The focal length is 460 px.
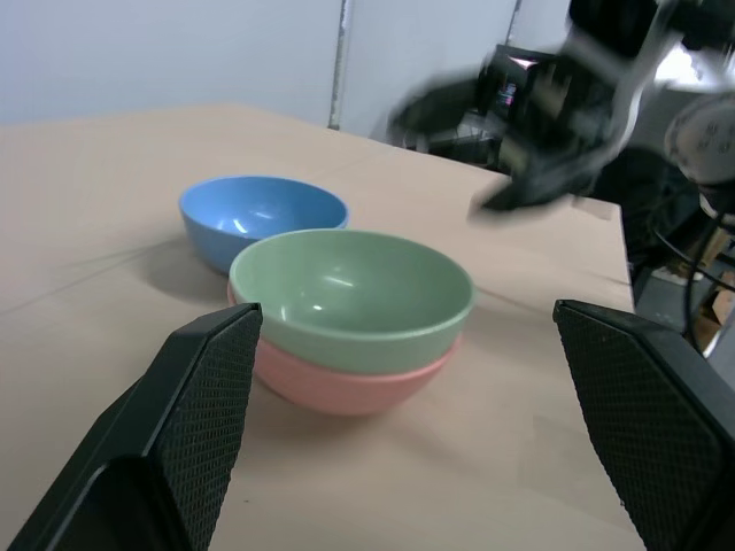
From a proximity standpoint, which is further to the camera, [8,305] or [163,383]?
[8,305]

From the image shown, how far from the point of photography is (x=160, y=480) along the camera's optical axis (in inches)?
2.27

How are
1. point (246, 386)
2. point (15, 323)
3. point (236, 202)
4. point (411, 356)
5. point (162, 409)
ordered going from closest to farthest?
1. point (162, 409)
2. point (246, 386)
3. point (411, 356)
4. point (15, 323)
5. point (236, 202)

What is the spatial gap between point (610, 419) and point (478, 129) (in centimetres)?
19.8

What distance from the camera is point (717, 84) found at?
249 millimetres

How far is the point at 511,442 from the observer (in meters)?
0.26

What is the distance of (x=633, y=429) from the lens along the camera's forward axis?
0.07 m

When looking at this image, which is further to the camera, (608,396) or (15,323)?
(15,323)

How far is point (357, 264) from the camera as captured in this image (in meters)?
0.31

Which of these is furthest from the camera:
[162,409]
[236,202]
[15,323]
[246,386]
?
[236,202]

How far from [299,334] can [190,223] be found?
18.6 centimetres

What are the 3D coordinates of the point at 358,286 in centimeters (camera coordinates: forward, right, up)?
(31.1, -0.6, -0.6)

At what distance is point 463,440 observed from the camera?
254 mm

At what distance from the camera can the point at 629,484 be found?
74 millimetres

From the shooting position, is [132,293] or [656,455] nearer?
[656,455]

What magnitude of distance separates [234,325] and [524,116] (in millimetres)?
202

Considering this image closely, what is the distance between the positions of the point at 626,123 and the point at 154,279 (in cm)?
33.4

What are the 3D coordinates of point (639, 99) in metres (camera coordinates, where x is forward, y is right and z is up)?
(0.211, 0.128, 0.084)

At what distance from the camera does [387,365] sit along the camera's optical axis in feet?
0.68

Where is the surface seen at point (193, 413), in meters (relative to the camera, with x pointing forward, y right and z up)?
(0.066, -0.025, -0.020)

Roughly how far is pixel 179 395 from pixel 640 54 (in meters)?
0.23

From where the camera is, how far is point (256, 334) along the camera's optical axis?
99 millimetres

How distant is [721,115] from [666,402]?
29.4 cm
